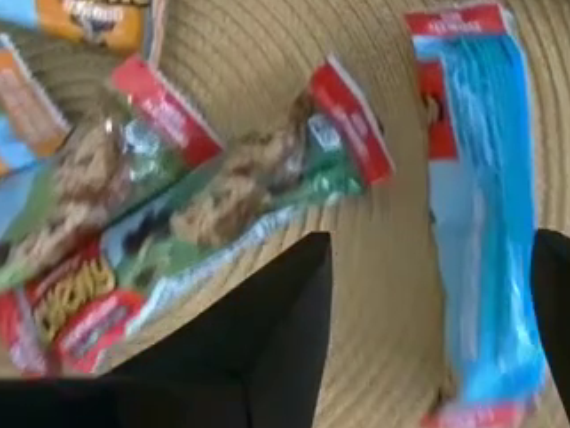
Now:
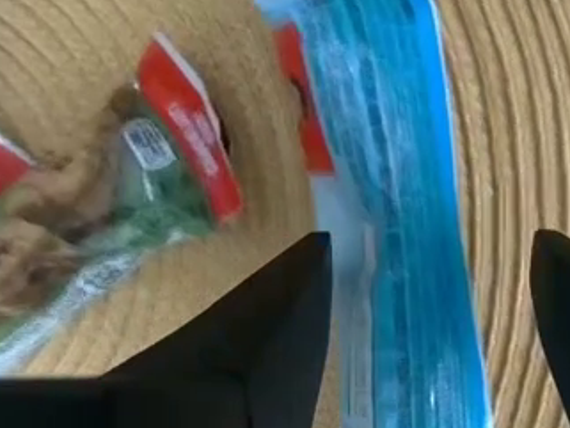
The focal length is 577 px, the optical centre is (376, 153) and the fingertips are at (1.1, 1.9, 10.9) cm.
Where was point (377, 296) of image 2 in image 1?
[485, 241]
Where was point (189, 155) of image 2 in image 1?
[346, 141]
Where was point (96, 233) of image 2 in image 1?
[290, 188]
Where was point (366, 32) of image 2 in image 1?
[484, 69]
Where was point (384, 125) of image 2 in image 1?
[494, 129]
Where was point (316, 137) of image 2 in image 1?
[446, 133]
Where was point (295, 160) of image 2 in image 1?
[415, 150]
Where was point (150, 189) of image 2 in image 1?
[326, 161]
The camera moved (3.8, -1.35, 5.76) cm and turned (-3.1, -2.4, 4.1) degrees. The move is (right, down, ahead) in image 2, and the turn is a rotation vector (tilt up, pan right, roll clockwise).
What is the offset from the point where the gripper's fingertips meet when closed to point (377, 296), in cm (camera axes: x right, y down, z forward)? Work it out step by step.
Same point in image 1: (485, 241)
Lens distortion: small
Without the rotation = (485, 241) rotated by (3.1, 2.4, -4.1) degrees = (514, 201)
Parallax in x = 514 - 377 = 137 px
Pixels from centre = 514 - 376 = 138 px
Depth = (focal length × move right - pixels from centre × move ahead) / parallax = (577 × 3.8 - 138 × 5.76) / 137 = (2192.6 - 794.88) / 137 = 1397.72 / 137 = 10.2 cm
Right of the camera = (x - centre x) × depth / focal length = (377 - 376) × 10.2 / 577 = 0.0 cm
Down from the camera = (y - centre y) × depth / focal length = (296 - 153) × 10.2 / 577 = 2.5 cm
Offset = (right, down, depth) - fingertips = (0.0, 2.5, 10.2) - (1.1, 1.9, 10.9) = (-1.1, 0.6, -0.7) cm
Is that point where the fingertips would close? yes
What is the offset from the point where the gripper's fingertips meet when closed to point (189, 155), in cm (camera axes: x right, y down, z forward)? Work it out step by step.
Same point in image 1: (346, 141)
Lens distortion: small
Without the rotation = (346, 141) rotated by (3.1, 2.4, -4.1) degrees = (368, 111)
Parallax in x = 368 - 189 = 179 px
Pixels from centre = 368 - 376 = -8 px
Depth = (focal length × move right - pixels from centre × move ahead) / parallax = (577 × 3.8 - (-8) × 5.76) / 179 = (2192.6 - (-46.08)) / 179 = 2238.68 / 179 = 12.5 cm
Right of the camera = (x - centre x) × depth / focal length = (189 - 376) × 12.5 / 577 = -4.1 cm
Down from the camera = (y - centre y) × depth / focal length = (155 - 153) × 12.5 / 577 = 0.0 cm
Offset = (right, down, depth) - fingertips = (-4.1, 0.0, 12.5) - (1.1, 1.9, 10.9) = (-5.2, -1.9, 1.6) cm
Is that point where the fingertips would close? no
